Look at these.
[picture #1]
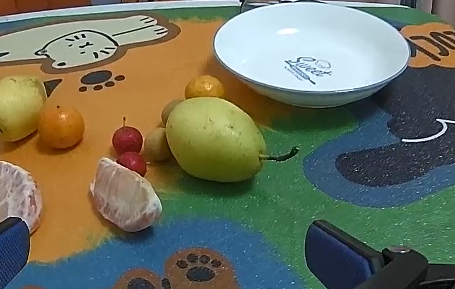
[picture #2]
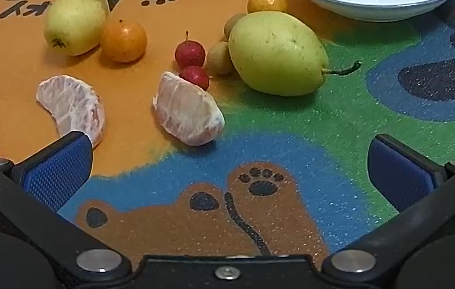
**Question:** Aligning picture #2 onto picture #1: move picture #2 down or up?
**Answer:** down

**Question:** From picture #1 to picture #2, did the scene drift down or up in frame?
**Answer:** up

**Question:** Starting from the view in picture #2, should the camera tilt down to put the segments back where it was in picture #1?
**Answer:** no

